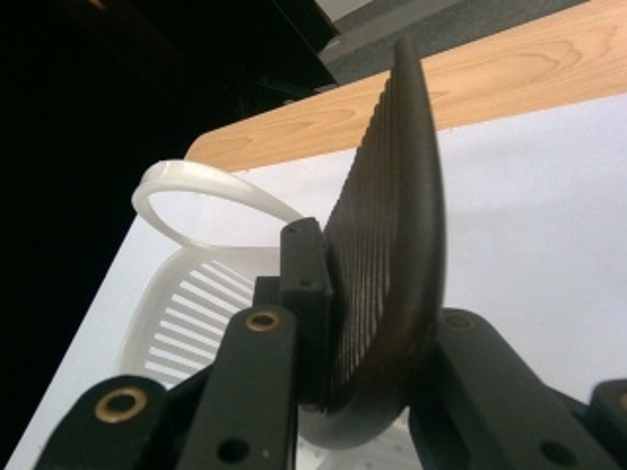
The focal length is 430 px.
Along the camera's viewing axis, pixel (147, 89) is 1.30 m out.
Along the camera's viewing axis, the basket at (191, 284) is 0.21 m out.
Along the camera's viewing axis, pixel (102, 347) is 0.41 m out.
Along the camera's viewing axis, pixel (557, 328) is 0.17 m out.
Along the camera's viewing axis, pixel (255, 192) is 0.12 m out.
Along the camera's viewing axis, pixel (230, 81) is 1.40 m out.
